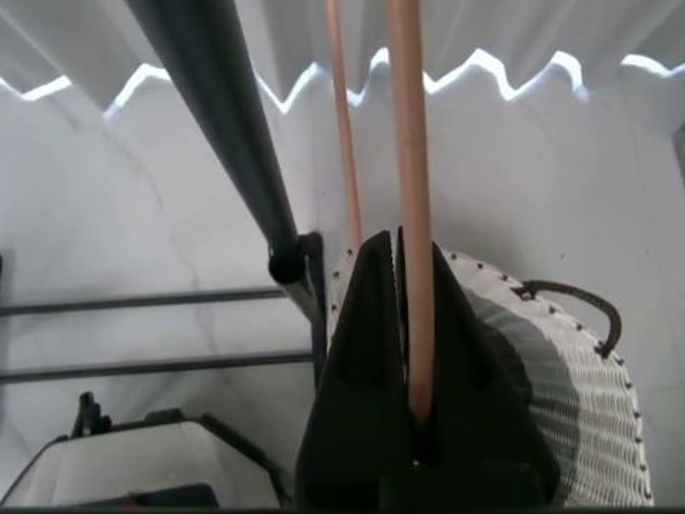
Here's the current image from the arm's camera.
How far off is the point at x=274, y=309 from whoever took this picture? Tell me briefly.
From the viewpoint of this photo, the point at x=274, y=309 is 1.04 meters away.

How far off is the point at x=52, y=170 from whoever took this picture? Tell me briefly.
From the viewpoint of this photo, the point at x=52, y=170 is 1.09 meters away.

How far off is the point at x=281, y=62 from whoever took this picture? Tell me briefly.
From the viewpoint of this photo, the point at x=281, y=62 is 1.02 meters away.

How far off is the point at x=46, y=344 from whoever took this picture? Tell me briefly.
From the viewpoint of this photo, the point at x=46, y=344 is 1.01 meters away.

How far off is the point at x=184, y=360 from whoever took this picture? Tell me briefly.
From the viewpoint of this photo, the point at x=184, y=360 is 1.02 meters away.

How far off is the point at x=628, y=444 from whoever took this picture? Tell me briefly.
From the viewpoint of this photo, the point at x=628, y=444 is 0.60 meters away.

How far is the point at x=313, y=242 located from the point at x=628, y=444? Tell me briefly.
Taking depth into account, the point at x=313, y=242 and the point at x=628, y=444 are 0.70 meters apart.

